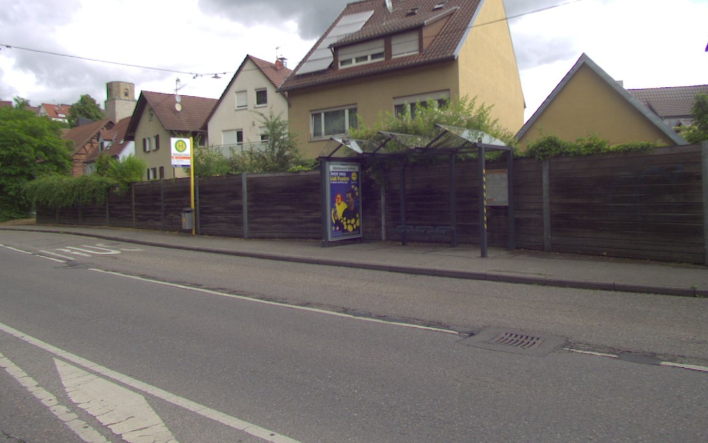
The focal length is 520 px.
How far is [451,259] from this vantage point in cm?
1105

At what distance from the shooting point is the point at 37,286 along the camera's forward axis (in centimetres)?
1036

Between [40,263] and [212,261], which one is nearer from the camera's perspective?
[212,261]

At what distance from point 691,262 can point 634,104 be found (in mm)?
10862

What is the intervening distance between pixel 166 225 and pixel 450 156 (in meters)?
12.9

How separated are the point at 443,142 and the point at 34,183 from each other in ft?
108

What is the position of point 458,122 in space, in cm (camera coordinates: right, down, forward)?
(236, -216, 1170)

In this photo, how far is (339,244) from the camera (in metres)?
14.8

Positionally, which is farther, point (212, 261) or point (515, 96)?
point (515, 96)

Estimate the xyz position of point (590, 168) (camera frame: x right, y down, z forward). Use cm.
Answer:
(470, -102, 1038)

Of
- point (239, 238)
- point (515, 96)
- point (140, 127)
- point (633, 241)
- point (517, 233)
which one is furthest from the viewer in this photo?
point (140, 127)

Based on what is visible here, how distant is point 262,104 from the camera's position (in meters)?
36.7

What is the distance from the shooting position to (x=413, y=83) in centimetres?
2239

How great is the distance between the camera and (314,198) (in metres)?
15.5

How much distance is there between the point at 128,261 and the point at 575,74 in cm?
1623

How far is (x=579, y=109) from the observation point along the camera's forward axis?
19021 millimetres

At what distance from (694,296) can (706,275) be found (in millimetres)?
1053

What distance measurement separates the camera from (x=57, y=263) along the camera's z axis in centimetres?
1474

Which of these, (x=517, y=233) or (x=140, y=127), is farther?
(x=140, y=127)

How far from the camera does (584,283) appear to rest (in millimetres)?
8067

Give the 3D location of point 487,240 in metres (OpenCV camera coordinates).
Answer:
(2.72, 0.38, 10.73)

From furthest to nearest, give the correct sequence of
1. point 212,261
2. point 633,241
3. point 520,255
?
point 212,261 > point 520,255 > point 633,241

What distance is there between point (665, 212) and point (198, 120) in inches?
1575
